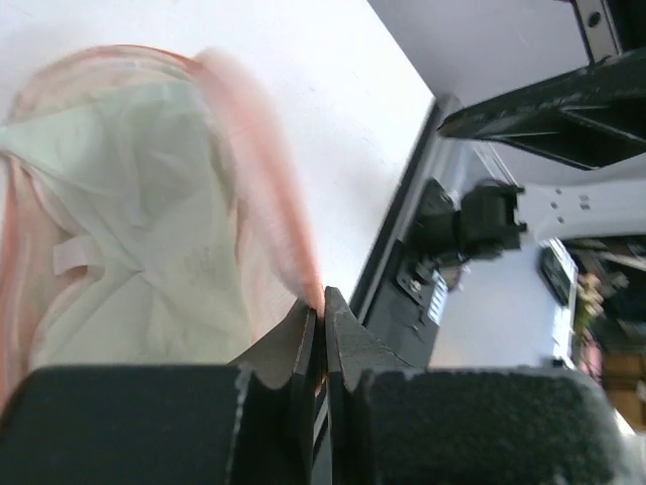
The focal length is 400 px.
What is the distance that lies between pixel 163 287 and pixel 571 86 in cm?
26.8

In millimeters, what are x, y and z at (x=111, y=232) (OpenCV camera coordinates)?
(-151, -11, 278)

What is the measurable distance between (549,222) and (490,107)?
381mm

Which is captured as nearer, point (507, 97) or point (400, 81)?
point (507, 97)

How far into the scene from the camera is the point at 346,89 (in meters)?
0.53

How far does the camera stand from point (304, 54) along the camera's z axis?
0.49 m

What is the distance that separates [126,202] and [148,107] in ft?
0.25

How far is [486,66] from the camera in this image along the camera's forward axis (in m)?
0.67

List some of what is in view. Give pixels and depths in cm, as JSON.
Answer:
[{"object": "pale mint-white bra", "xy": [131, 193], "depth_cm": 28.6}]

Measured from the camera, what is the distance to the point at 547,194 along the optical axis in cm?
45.9

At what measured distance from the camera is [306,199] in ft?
1.50

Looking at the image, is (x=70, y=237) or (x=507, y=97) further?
(x=70, y=237)

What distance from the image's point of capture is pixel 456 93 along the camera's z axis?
72.7cm

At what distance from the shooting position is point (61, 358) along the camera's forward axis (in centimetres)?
25.1

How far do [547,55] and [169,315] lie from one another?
669 mm

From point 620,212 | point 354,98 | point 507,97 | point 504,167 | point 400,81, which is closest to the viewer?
point 507,97

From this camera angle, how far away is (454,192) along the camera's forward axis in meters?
0.67

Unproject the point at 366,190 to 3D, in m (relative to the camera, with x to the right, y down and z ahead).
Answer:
(0.055, -0.078, 0.529)
